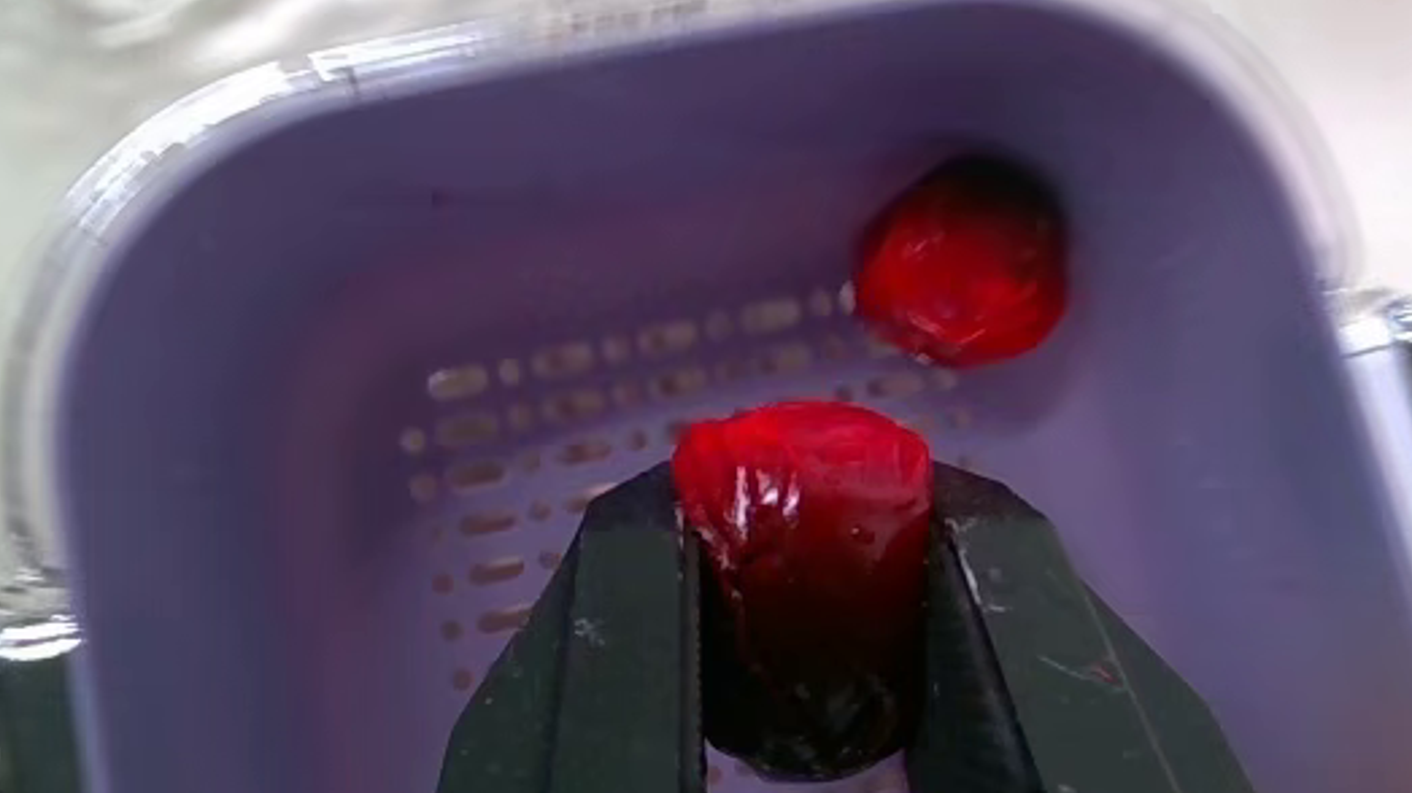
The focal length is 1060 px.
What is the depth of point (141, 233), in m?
0.108
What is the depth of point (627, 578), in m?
0.071
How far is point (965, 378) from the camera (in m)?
0.172
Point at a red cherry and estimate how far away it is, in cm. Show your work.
Pixel: (965, 265)
Endpoints: (859, 262), (1065, 262)
Size in the image = 1065 - 859 = 206 px
Actual size ~ 2.9 cm
Depth = focal length * actual size / size in the image = 1060 * 2.9 / 206 = 14.9 cm
